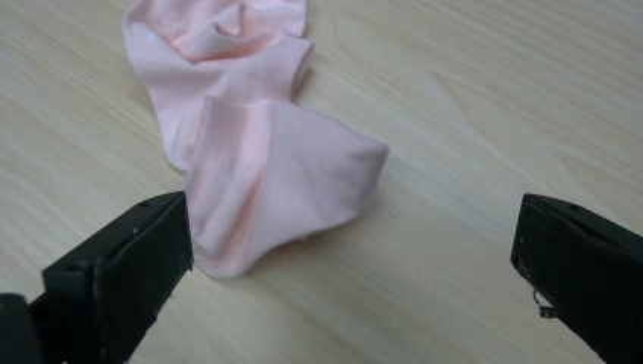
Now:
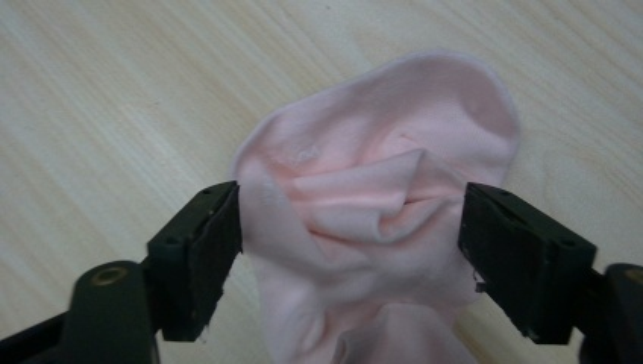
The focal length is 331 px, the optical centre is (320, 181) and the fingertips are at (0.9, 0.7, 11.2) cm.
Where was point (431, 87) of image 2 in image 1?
out of view
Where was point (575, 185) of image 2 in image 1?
[353, 30]
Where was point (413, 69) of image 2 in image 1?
out of view
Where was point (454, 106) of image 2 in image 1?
out of view
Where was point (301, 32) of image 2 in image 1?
out of view
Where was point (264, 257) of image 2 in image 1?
[156, 84]
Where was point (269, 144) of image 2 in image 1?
[151, 18]
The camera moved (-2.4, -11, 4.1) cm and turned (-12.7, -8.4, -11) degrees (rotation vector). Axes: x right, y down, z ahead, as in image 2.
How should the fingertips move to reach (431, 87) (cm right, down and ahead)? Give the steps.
Match in image 1: out of view, so can't triangulate
Estimated depth ≈ 10.4 cm
Right of the camera = (x - centre x) * depth / focal length = (431 - 320) * 10.4 / 331 = 3.5 cm
Down from the camera = (y - centre y) * depth / focal length = (87 - 181) * 10.4 / 331 = -3.0 cm
Offset = (right, down, depth) - fingertips = (3.5, -3.0, 10.4) - (0.9, 0.7, 11.2) = (2.6, -3.7, -0.8) cm
Between the fingers? no
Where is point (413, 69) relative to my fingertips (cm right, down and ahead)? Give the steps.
Match in image 1: out of view, so can't triangulate
Estimated depth ≈ 10.2 cm
Right of the camera = (x - centre x) * depth / focal length = (413 - 320) * 10.2 / 331 = 2.9 cm
Down from the camera = (y - centre y) * depth / focal length = (69 - 181) * 10.2 / 331 = -3.5 cm
Offset = (right, down, depth) - fingertips = (2.9, -3.5, 10.2) - (0.9, 0.7, 11.2) = (2.0, -4.2, -1.0) cm
Between the fingers? no
